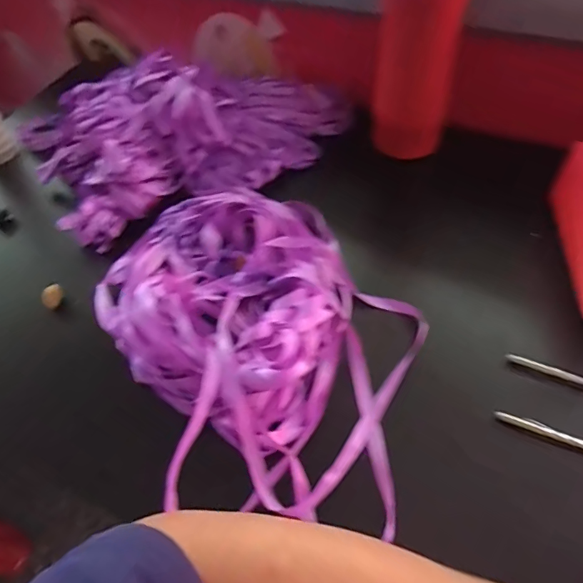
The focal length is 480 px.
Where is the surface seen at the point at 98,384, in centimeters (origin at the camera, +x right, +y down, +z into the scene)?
(-48.4, 23.4, 120.2)

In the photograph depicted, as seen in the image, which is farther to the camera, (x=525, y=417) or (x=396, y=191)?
(x=396, y=191)

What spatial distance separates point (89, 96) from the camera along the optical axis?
54.5 centimetres

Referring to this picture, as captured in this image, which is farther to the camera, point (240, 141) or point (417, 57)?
point (240, 141)

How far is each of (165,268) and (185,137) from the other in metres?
0.166

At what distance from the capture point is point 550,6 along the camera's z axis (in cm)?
47.0

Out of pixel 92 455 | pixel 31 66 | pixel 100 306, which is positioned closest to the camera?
pixel 100 306

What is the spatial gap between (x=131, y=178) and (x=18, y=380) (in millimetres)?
778

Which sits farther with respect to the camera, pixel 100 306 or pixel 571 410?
pixel 100 306

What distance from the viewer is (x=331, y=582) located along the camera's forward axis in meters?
0.227

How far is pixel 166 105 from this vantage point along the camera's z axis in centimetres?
49.6

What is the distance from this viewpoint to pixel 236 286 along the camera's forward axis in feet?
1.344

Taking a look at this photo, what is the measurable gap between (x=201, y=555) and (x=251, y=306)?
208mm

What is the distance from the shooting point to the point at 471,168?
0.525 meters

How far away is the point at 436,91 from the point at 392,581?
0.421 m

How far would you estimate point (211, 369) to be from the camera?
1.089 feet

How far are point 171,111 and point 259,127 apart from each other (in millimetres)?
98

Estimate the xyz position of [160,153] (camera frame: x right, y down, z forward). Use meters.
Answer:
(-0.144, -0.151, 0.526)

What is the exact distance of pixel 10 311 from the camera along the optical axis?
908 millimetres

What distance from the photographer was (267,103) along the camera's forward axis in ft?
1.830

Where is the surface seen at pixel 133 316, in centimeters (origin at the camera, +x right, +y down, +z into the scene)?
(-12.2, 1.9, 37.1)

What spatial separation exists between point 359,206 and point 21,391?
901 mm

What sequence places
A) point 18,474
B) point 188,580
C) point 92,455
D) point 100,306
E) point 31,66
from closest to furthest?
1. point 188,580
2. point 100,306
3. point 31,66
4. point 18,474
5. point 92,455
